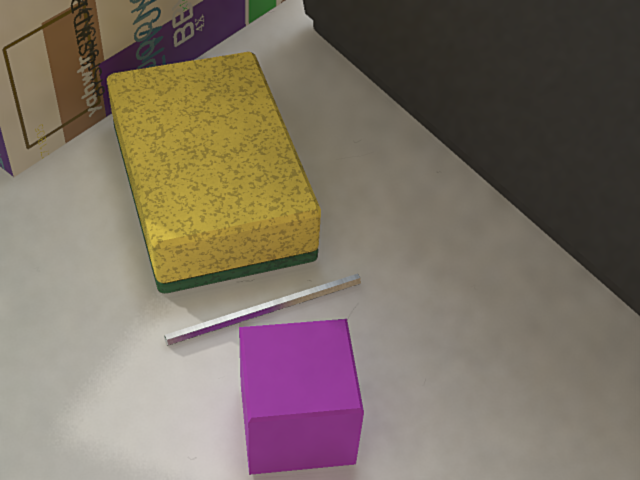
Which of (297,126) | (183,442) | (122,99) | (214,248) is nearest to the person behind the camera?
(183,442)

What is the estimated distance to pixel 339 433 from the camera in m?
0.33

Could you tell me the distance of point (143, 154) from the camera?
1.317 ft

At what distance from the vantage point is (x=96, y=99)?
17.54 inches

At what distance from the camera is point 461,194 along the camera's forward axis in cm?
43.8

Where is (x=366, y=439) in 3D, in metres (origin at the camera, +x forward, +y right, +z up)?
(0.358, 0.017, -0.071)

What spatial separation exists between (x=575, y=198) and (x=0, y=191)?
238mm

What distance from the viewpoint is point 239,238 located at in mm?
382

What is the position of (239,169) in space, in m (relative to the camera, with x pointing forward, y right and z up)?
(0.398, -0.032, 0.028)

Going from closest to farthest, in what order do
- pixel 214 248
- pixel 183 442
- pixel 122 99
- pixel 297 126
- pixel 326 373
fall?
1. pixel 326 373
2. pixel 183 442
3. pixel 214 248
4. pixel 122 99
5. pixel 297 126

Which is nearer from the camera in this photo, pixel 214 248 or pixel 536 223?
pixel 214 248

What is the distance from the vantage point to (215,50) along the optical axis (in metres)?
0.49

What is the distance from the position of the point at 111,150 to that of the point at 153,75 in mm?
40

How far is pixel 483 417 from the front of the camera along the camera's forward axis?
366 mm

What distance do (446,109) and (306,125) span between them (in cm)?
6.7

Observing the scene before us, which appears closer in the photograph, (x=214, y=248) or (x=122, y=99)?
(x=214, y=248)

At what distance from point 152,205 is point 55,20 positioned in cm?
8.7

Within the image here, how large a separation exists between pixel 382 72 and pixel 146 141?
12.2 centimetres

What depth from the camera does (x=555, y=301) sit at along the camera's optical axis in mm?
402

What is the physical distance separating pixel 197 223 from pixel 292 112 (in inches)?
4.25

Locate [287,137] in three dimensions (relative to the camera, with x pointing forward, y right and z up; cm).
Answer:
(41.2, -1.3, 4.2)

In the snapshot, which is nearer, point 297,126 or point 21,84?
point 21,84

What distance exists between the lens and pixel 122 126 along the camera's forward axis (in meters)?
0.41
